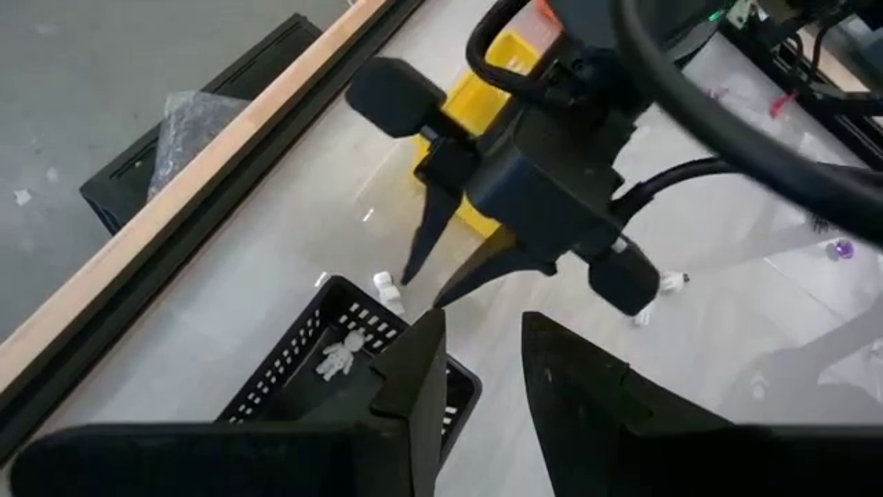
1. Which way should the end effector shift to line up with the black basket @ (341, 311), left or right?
Hmm, left.
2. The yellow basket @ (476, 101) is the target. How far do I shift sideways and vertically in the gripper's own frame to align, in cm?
Shift 2 cm to the right and 5 cm up.
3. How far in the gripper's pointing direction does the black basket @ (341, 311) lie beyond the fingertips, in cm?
Estimated 15 cm.
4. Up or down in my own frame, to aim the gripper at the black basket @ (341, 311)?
In the gripper's own frame, the vertical direction toward the black basket @ (341, 311) is down.
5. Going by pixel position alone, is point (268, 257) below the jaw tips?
Nope.
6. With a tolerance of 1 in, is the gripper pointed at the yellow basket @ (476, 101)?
nope
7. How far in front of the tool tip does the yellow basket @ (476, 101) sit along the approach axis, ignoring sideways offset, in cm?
About 32 cm.
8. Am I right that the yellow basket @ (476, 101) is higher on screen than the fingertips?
Yep.
